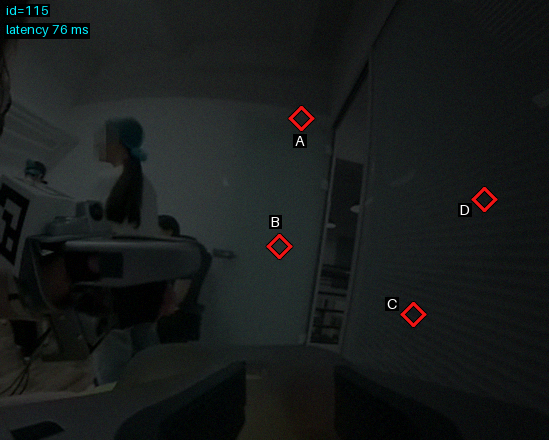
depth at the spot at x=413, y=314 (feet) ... 1.7
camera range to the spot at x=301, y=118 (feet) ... 6.8
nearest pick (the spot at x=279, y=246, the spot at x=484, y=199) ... spot at x=484, y=199
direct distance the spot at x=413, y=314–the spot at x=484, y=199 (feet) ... 1.2
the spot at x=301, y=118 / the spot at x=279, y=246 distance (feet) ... 4.1
